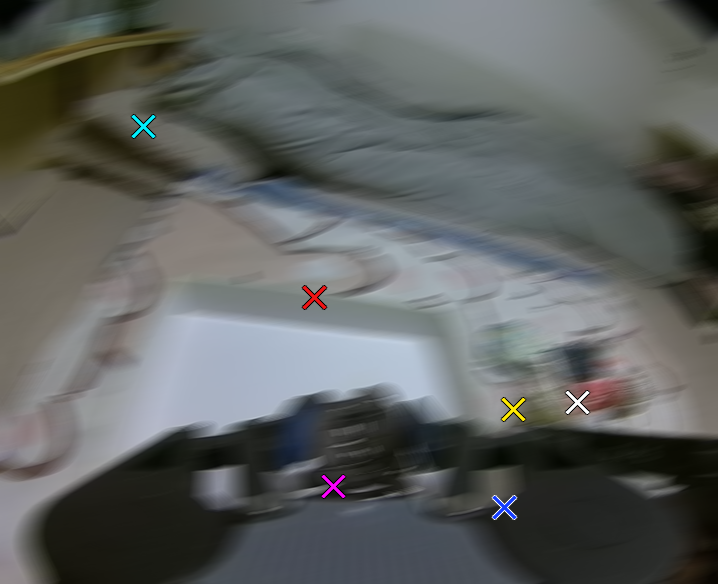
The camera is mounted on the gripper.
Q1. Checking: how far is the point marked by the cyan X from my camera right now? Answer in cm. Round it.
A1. approximately 43 centimetres

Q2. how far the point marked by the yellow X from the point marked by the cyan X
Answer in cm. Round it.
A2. approximately 74 centimetres

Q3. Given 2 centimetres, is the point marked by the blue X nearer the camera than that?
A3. no

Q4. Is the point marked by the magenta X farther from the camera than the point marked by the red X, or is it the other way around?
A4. the point marked by the red X

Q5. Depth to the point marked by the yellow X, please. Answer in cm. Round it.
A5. approximately 36 centimetres

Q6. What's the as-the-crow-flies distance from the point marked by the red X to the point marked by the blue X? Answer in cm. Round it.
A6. approximately 31 centimetres

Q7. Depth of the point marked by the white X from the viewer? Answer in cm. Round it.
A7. approximately 38 centimetres

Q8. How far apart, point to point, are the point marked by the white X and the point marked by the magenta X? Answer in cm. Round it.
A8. approximately 41 centimetres

